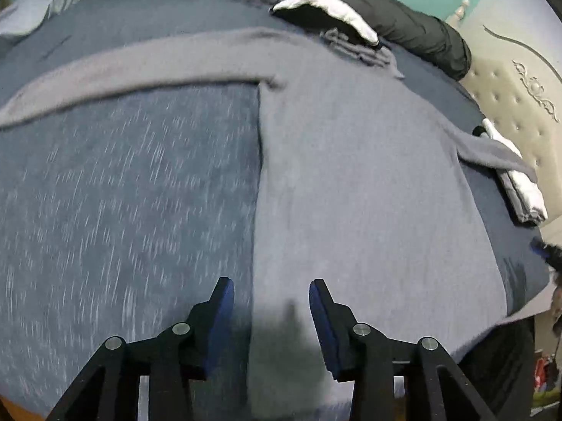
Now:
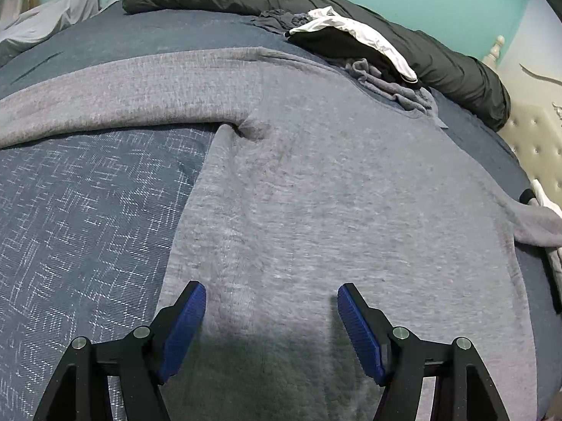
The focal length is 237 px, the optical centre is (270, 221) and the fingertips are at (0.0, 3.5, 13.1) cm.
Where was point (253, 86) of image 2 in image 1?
[265, 57]
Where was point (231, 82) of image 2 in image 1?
[249, 54]
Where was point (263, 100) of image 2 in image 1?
[274, 67]
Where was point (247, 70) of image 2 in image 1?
[258, 45]
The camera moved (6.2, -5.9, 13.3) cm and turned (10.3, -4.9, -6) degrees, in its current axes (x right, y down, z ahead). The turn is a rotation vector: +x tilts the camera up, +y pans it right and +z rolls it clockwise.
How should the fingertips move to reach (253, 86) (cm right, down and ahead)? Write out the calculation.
Match in image 1: (265, 57)
Lens distortion: too large to triangulate
Depth by eye ≈ 23.8 cm
Right of the camera ≈ -1.9 cm
Down from the camera ≈ -15.4 cm
From the fingertips = (right, down, depth) - fingertips = (-1.9, -15.4, 23.8) - (0.0, 3.5, 13.1) = (-1.9, -18.9, 10.7) cm
Between the fingers? no
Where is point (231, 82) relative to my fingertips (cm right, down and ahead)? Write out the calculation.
Match in image 1: (249, 54)
Lens distortion: too large to triangulate
Depth by eye ≈ 23.3 cm
Right of the camera ≈ -4.4 cm
Down from the camera ≈ -15.9 cm
From the fingertips = (right, down, depth) - fingertips = (-4.4, -15.9, 23.3) - (0.0, 3.5, 13.1) = (-4.4, -19.4, 10.2) cm
Between the fingers? no
